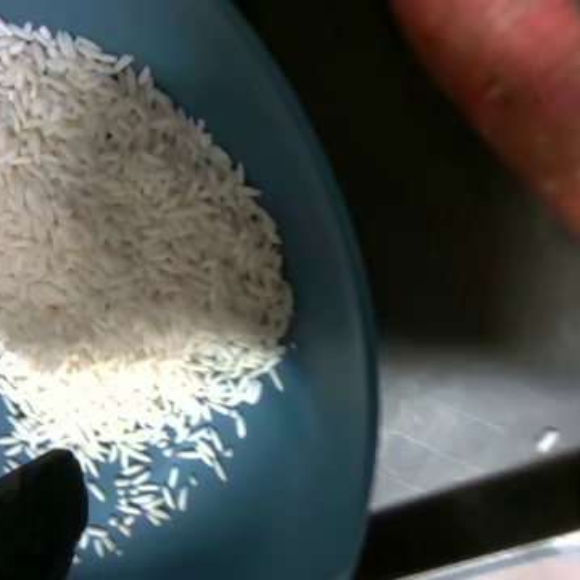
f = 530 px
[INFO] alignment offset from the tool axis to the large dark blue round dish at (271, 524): left 13 mm, down 37 mm
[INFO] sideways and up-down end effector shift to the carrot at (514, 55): right 35 mm, up 69 mm
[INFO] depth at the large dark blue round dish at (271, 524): 130 mm
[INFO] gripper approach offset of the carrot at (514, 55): 34 mm
